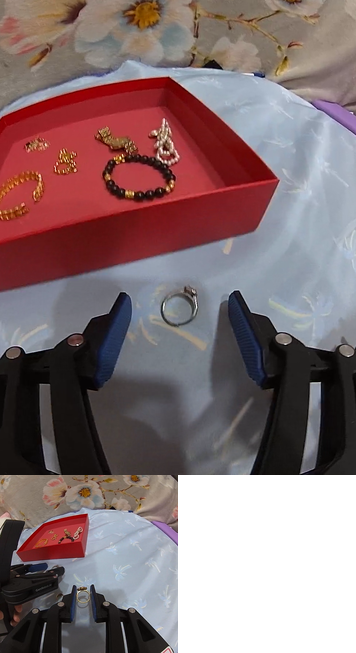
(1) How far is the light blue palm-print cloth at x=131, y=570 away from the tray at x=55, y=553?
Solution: Roughly 0.191 m.
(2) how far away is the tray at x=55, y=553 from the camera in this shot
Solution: Roughly 0.212 m.
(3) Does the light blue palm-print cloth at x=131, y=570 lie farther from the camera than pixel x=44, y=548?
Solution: No
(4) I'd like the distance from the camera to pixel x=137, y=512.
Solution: That's 0.378 m.
